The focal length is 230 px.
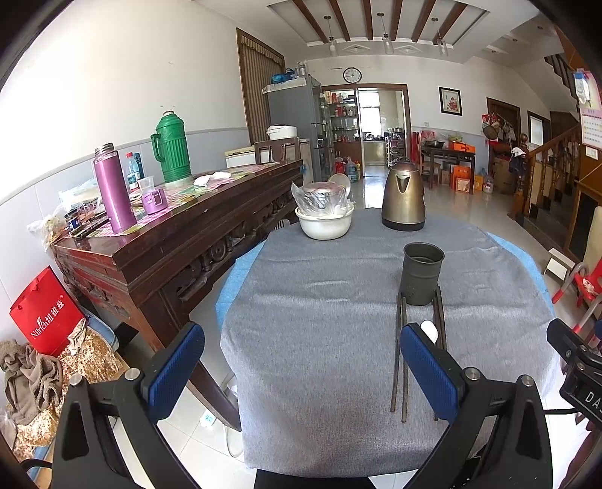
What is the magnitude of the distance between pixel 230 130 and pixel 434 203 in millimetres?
2672

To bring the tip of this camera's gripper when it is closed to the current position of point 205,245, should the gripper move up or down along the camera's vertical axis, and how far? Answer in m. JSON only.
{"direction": "up", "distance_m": 0.065}

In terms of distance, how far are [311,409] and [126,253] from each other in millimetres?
395

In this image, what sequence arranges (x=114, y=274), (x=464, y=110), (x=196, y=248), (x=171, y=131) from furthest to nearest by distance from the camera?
(x=464, y=110) > (x=171, y=131) > (x=196, y=248) > (x=114, y=274)

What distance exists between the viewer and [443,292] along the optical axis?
1.391 feet

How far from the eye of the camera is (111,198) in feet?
1.221

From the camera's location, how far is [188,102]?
4.663 ft

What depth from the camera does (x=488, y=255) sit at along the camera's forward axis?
0.507 meters

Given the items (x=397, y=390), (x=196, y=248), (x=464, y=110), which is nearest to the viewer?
(x=397, y=390)

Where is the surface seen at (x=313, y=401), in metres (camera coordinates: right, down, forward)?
(0.018, 0.198, 0.275)

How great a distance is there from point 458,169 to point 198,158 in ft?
12.978

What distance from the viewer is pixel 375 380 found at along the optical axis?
28.9 cm

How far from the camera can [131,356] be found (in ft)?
3.501

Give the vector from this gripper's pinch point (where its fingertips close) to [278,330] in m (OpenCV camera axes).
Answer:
(-0.038, 0.097, 0.272)

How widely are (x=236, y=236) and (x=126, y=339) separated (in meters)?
1.209

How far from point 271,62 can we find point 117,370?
12.981ft

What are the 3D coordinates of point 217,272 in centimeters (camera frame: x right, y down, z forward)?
(-22.3, 4.1, 59.8)

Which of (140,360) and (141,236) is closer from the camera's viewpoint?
(141,236)

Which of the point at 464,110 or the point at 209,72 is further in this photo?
the point at 464,110

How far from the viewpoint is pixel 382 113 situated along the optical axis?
3789mm

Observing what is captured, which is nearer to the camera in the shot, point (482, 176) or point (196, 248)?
point (196, 248)

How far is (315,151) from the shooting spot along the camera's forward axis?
2787 millimetres

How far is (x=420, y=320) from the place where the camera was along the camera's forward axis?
0.371m

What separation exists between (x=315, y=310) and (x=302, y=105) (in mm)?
2942

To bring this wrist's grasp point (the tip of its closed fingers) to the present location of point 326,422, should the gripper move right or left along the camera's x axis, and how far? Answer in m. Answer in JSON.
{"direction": "right", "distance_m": 0.035}

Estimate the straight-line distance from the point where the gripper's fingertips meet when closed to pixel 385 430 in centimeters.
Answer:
23.1

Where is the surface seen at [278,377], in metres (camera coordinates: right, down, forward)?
(-0.032, 0.181, 0.316)
